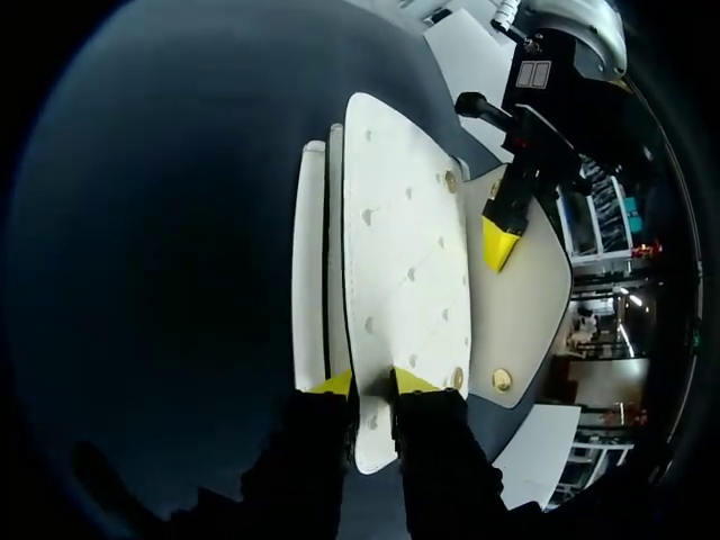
Which one is less deep in the scene, the smooth white panel seen at (533, 293) or the point at (564, 385)? Tell me briefly.
The smooth white panel seen at (533, 293).
Which one is less deep in the scene, the point at (375, 89) or the point at (279, 182)? Tell me briefly.
The point at (279, 182).
Which one is less deep in the scene, the point at (557, 370) or the point at (293, 302)? Tell me briefly.
The point at (293, 302).
Which one is less deep in the scene, the point at (317, 295) or the point at (568, 245)? Tell me briefly.
The point at (317, 295).
Compute the norm of the vector from the point at (557, 370) to the point at (279, 182). Tell me briefly.
Close to 430.6 cm.
